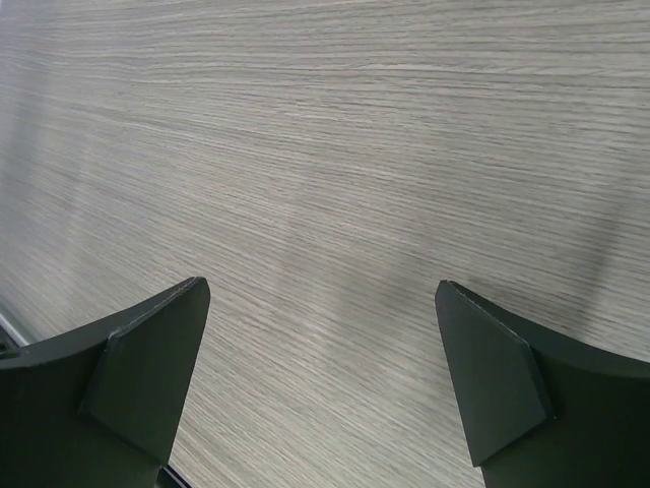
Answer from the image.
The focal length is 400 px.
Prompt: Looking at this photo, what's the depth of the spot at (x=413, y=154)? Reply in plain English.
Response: As far as I can tell, the spot at (x=413, y=154) is 191 mm from the camera.

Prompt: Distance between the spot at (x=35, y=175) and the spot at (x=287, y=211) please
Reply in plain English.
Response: The direct distance between the spot at (x=35, y=175) and the spot at (x=287, y=211) works out to 362 mm.

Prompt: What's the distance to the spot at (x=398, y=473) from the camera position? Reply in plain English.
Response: As far as I can tell, the spot at (x=398, y=473) is 184 mm from the camera.

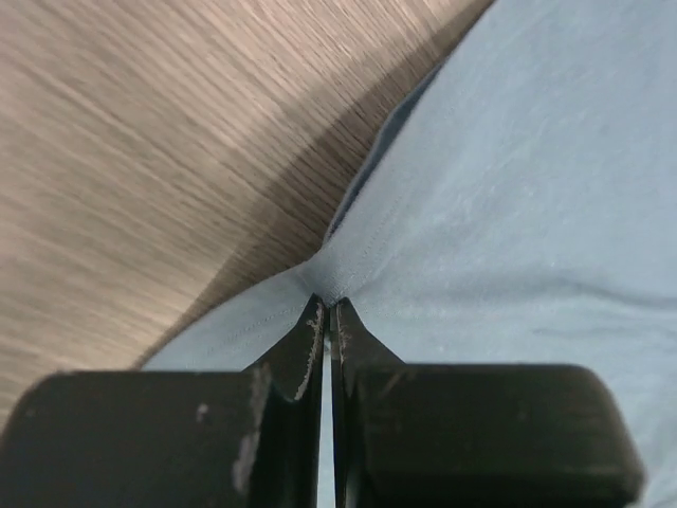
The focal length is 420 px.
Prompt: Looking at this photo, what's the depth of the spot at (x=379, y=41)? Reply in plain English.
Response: As far as I can tell, the spot at (x=379, y=41) is 161 mm from the camera.

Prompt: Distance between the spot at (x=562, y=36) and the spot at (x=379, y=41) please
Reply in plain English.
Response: The direct distance between the spot at (x=562, y=36) and the spot at (x=379, y=41) works out to 98 mm.

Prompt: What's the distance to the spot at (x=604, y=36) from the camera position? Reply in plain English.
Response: As far as I can tell, the spot at (x=604, y=36) is 202 mm from the camera.

